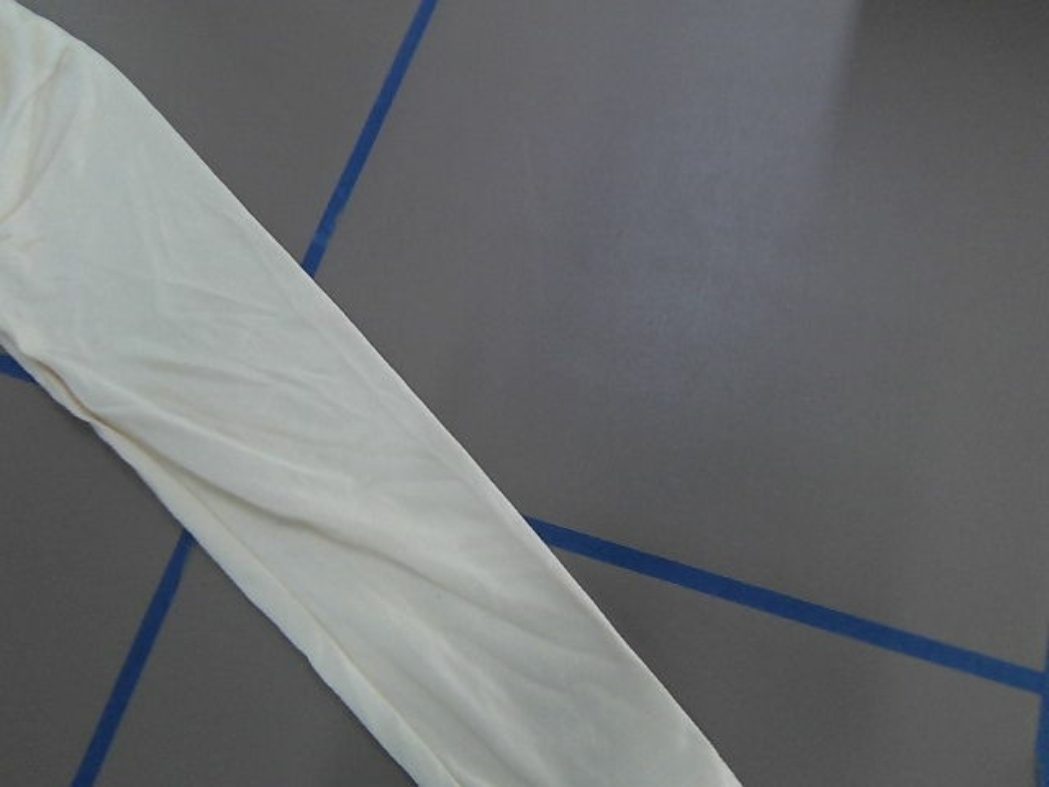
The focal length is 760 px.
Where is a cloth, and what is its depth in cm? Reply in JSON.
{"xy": [158, 312], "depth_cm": 40.8}
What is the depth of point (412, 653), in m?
0.351
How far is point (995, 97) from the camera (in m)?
0.428
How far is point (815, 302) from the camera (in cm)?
39.5
